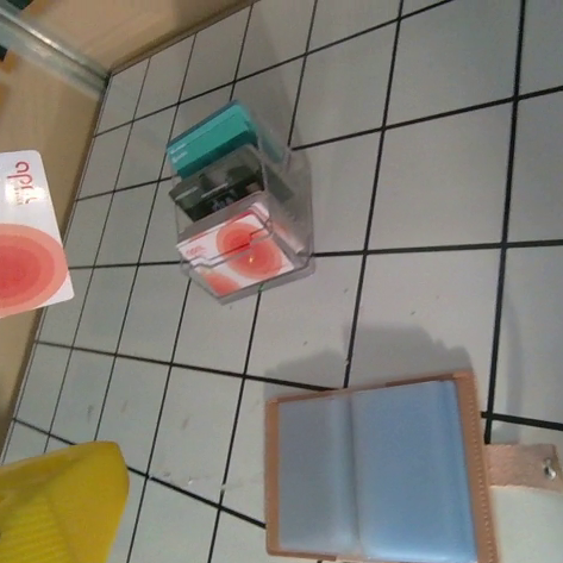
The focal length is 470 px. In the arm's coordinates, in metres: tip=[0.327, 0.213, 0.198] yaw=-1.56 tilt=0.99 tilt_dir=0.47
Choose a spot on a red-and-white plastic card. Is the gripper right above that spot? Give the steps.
Red-and-white plastic card: pixel (10, 232)
Where the gripper would land: (553, 469)
Gap right in the image: about -0.165 m
Gap up in the image: about 0.100 m
Image right, in the arm's axes = (cos(yaw), sin(yaw)) = (cos(-1.56), sin(-1.56)) = (0.011, -1.000)
Image up, in the arm's axes = (-sin(yaw), cos(yaw)) = (1.000, 0.011)
Move = gap right * image right + gap up * image up = -0.165 * (0.011, -1.000) + 0.100 * (1.000, 0.011) = (0.098, 0.166) m
New position = tip + move = (0.327, 0.213) + (0.098, 0.166) = (0.425, 0.379) m
Length of the move = sqrt(0.098^2 + 0.166^2) = 0.193 m
Lined up (within 0.02 m)? 0.193 >= 0.02, so no
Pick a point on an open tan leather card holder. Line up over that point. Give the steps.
Open tan leather card holder: pixel (374, 473)
Where the gripper would land: (553, 469)
Gap right in the image: about -0.104 m
Gap up in the image: about 0.001 m
Image right, in the arm's axes = (cos(yaw), sin(yaw)) = (cos(-1.56), sin(-1.56)) = (0.011, -1.000)
Image up, in the arm's axes = (-sin(yaw), cos(yaw)) = (1.000, 0.011)
Move = gap right * image right + gap up * image up = -0.104 * (0.011, -1.000) + 0.001 * (1.000, 0.011) = (0.000, 0.104) m
New position = tip + move = (0.327, 0.213) + (0.000, 0.104) = (0.327, 0.317) m
Length of the move = sqrt(0.000^2 + 0.104^2) = 0.104 m
Already lined up (within 0.02 m)? 0.104 >= 0.02, so no
